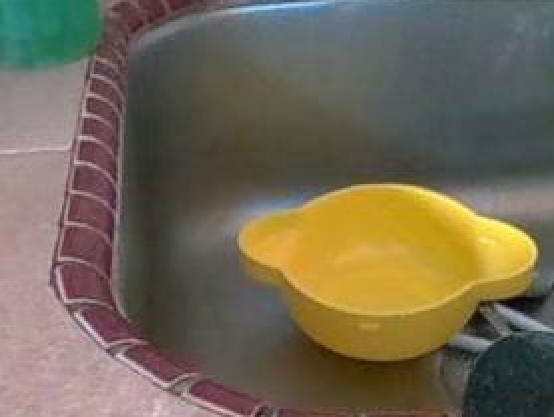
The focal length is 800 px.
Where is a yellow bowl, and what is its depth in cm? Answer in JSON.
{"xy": [383, 270], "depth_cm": 41.1}
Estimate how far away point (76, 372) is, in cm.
19.7
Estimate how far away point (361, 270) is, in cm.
41.3
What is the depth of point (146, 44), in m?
0.401
